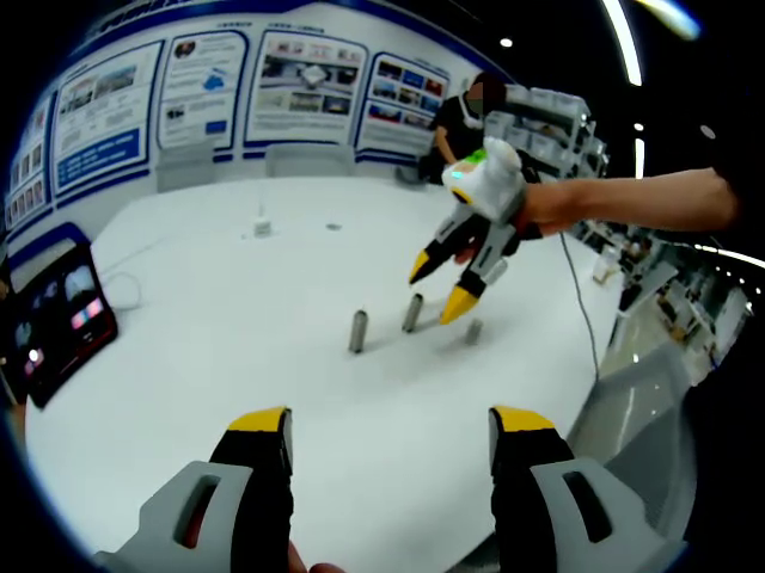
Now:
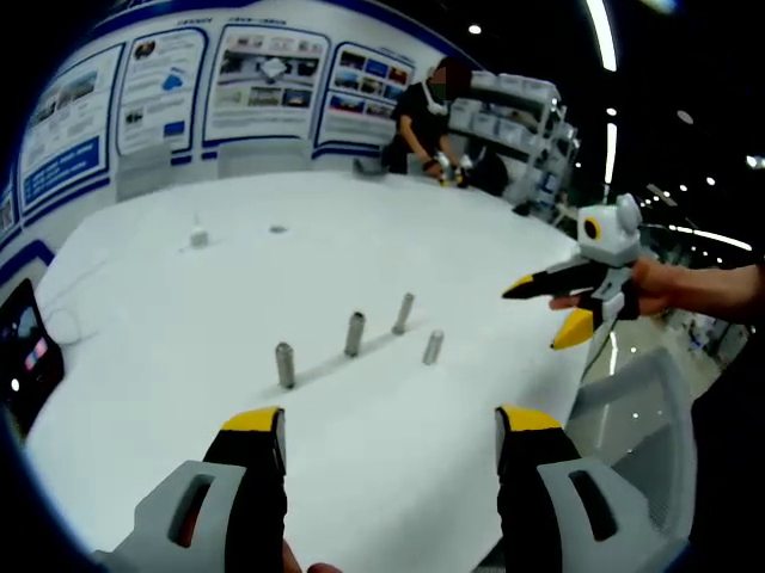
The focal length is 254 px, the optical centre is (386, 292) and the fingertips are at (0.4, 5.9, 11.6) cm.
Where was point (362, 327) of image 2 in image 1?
[420, 307]
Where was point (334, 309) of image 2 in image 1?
[390, 295]
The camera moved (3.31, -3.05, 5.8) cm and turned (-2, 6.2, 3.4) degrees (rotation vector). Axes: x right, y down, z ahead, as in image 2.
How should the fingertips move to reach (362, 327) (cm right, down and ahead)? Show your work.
In image 1: (420, 307)
Lens distortion: small
With the camera's turn undone = (420, 307) rotated by (2, -6.2, -3.4) degrees = (393, 297)
Disparity in x = 393 - 362 = 31 px
Pixels from centre = 393 - 386 = 7 px
Depth = (focal length * move right - pixels from centre * move ahead) / disparity = (254 * 3.31 - 7 * 5.8) / 31 = (840.74 - 40.6) / 31 = 800.14 / 31 = 25.8 cm
Right of the camera = (x - centre x) * depth / focal length = (362 - 386) * 25.8 / 254 = -2.4 cm
Down from the camera = (y - centre y) * depth / focal length = (327 - 292) * 25.8 / 254 = 3.6 cm
From the fingertips = (right, down, depth) - fingertips = (-2.4, 3.6, 25.8) - (0.4, 5.9, 11.6) = (-2.8, -2.3, 14.2) cm
Between the fingers? no
